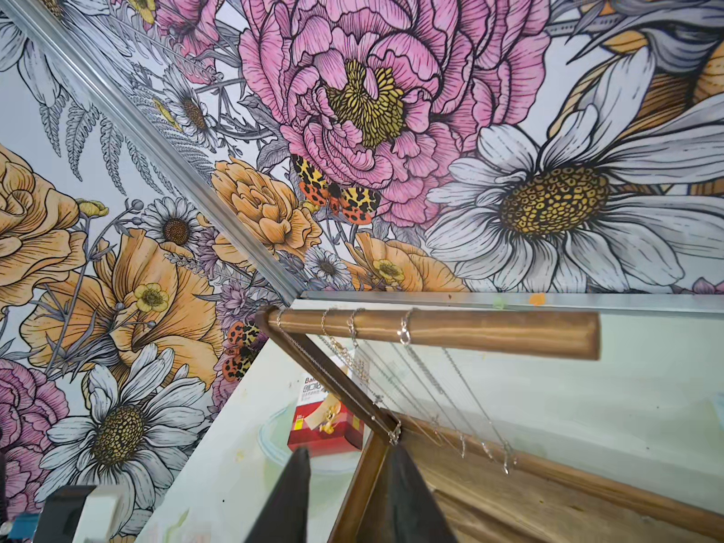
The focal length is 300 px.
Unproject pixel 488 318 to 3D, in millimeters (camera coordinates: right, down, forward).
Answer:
(57, 20, 141)

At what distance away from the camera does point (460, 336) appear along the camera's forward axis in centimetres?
14.6

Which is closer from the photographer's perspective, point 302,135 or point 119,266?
point 302,135

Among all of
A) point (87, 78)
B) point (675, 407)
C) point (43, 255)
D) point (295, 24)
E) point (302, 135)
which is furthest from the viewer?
point (87, 78)

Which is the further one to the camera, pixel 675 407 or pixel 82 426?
pixel 82 426

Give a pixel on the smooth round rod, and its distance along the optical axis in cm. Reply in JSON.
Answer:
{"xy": [485, 334], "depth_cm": 13.9}

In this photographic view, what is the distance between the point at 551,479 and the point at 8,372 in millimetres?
780

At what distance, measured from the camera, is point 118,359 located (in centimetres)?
57.0

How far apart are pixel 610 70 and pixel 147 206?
2.426 feet

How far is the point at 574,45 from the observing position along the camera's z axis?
246 mm

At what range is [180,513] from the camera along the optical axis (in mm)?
508

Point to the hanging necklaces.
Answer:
(393, 432)

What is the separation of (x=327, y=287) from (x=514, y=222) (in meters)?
0.480

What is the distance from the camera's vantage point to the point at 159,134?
0.612 metres

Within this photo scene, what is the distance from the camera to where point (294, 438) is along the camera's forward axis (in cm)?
42.6

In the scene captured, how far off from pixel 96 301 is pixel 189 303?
164mm

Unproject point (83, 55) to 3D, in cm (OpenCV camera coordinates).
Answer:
(-49.8, -35.9, 53.3)

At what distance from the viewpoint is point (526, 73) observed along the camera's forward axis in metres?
0.271

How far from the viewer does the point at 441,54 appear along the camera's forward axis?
290 millimetres
